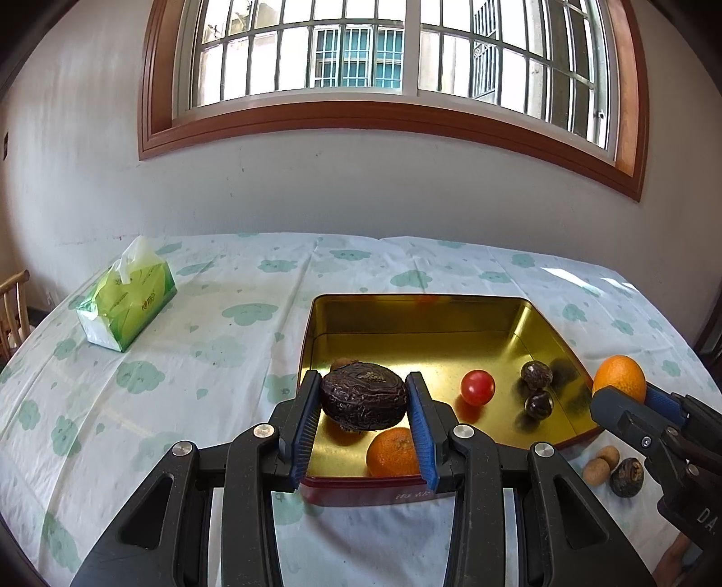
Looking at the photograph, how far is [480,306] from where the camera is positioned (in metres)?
0.277

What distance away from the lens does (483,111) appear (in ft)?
1.769

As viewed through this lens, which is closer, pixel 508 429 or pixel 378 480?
pixel 378 480

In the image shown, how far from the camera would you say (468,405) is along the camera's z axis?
0.707 feet

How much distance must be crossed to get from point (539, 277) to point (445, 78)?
2.116ft

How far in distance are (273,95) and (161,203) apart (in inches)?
17.57

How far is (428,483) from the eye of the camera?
2.72 inches

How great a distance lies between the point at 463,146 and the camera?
1.715ft

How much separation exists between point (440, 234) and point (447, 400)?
50.5 cm

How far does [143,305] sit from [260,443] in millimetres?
303

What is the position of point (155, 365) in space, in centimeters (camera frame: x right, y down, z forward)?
(-21.5, 6.1, 22.6)

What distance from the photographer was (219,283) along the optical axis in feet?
1.192

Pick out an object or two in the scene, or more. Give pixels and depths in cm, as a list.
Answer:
- gold tin tray (424,312): 27.8 cm
- green tissue box (127,303): 23.8 cm
- small mandarin (391,454): 14.9 cm
- red tomato (477,387): 20.4 cm
- dark wrinkled passion fruit (363,395): 10.2 cm

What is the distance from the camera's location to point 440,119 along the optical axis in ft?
1.603

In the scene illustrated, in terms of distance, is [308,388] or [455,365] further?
[455,365]

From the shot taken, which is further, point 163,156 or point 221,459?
point 163,156

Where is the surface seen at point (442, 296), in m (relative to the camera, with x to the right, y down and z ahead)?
(0.080, -0.010, 0.270)

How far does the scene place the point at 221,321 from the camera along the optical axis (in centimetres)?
29.4
